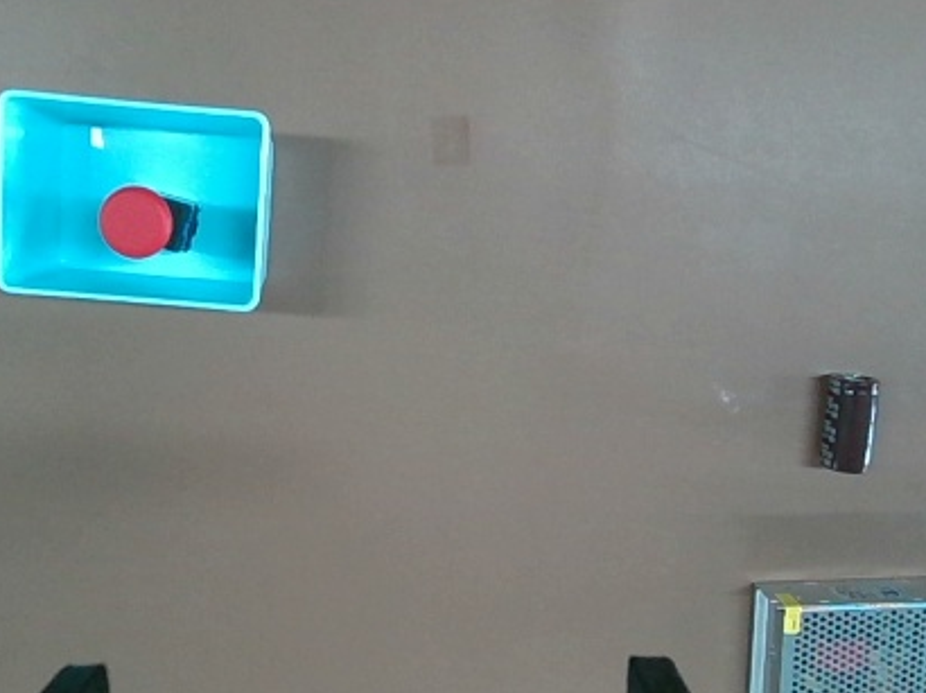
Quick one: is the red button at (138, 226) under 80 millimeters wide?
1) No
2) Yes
2
